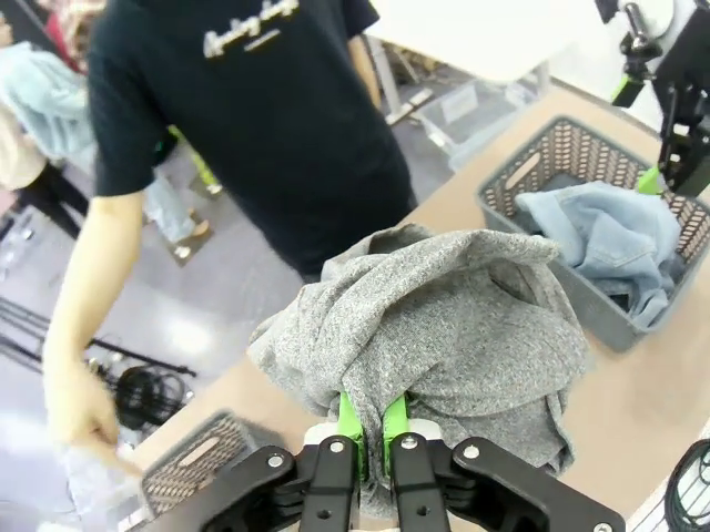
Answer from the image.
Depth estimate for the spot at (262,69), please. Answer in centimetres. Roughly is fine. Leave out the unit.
48
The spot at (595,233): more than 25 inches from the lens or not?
No
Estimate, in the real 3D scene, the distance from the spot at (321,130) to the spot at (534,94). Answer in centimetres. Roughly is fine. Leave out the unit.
159
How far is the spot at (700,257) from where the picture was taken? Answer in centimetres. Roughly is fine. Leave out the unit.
35
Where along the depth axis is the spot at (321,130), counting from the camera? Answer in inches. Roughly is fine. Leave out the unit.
23
